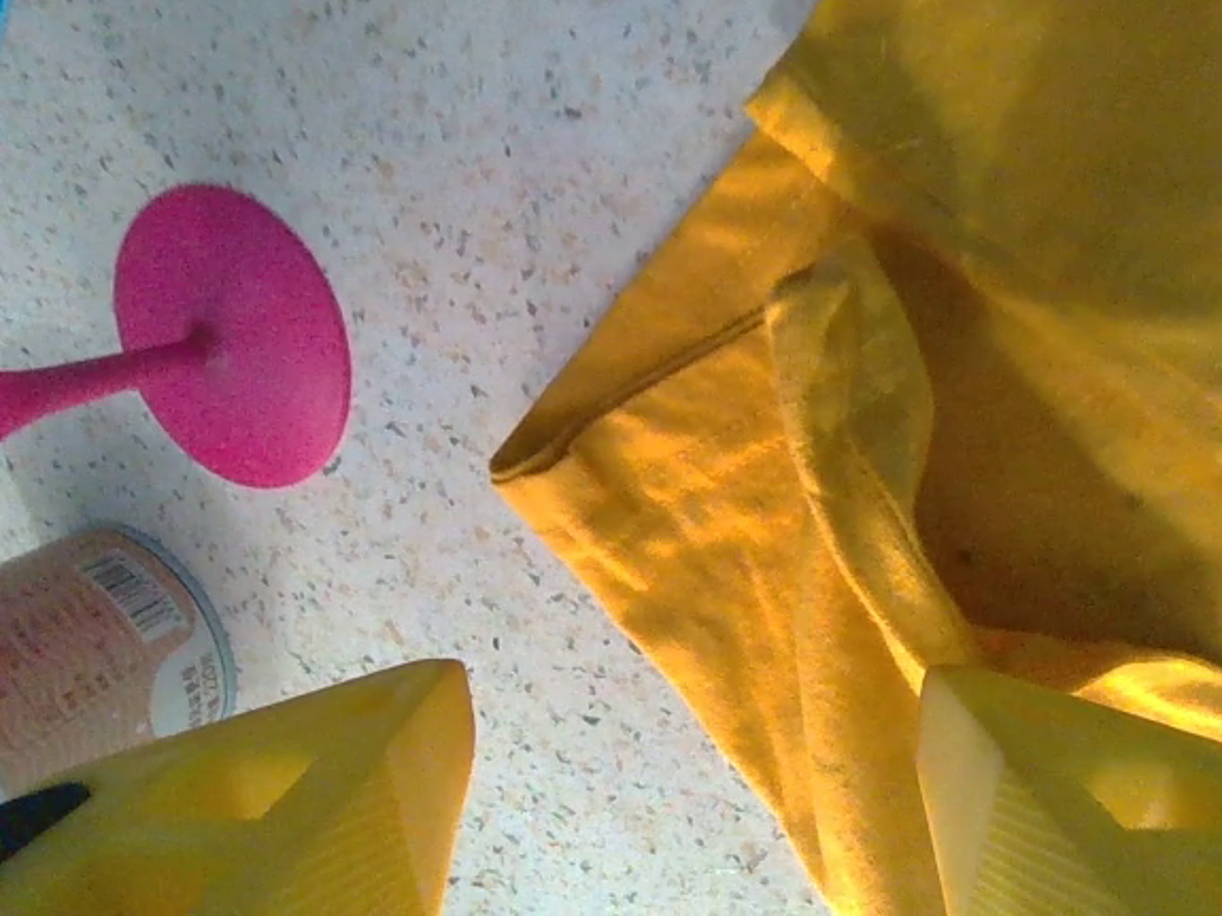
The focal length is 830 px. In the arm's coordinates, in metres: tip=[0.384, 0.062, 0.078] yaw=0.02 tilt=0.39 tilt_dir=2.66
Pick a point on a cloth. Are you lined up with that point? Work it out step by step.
Cloth: pixel (980, 379)
Going straight down, the gripper lands at: (812, 499)
Offset right in the image ≈ 0.027 m
Offset up in the image ≈ 0.025 m
Image right, in the arm's axes = (cos(yaw), sin(yaw)) = (cos(0.02), sin(0.02)) = (1.000, 0.020)
Image up, in the arm's axes = (-sin(yaw), cos(yaw)) = (-0.020, 1.000)
Move = offset right × image right + offset up × image up = 0.027 × (1.000, 0.020) + 0.025 × (-0.020, 1.000) = (0.026, 0.026) m
Goal = tip + move = (0.384, 0.062) + (0.026, 0.026) = (0.410, 0.088) m
Distance to move = √(0.026² + 0.026²) = 0.037 m
Lined up (within 0.02 m)? 0.037 ≥ 0.02, so no
